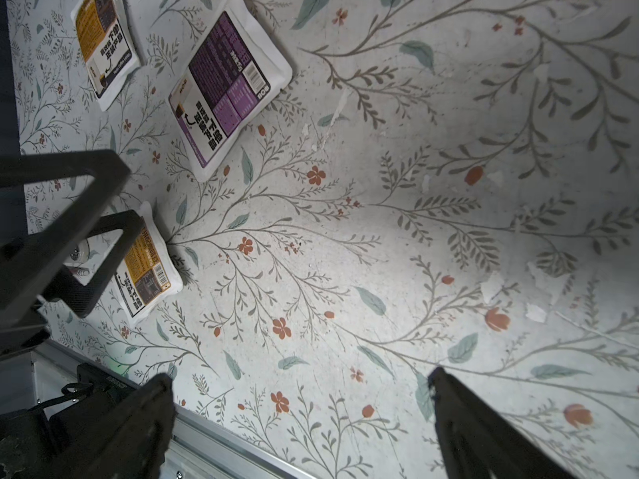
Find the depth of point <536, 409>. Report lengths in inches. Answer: around 6.4 in
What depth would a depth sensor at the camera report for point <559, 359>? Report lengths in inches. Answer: around 6.1 in
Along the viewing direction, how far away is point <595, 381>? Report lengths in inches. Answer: around 5.9 in
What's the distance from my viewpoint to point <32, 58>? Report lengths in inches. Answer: around 15.1 in
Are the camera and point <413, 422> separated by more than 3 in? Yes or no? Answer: yes
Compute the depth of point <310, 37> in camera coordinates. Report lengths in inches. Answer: around 7.8 in
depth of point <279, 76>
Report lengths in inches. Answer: around 8.0 in
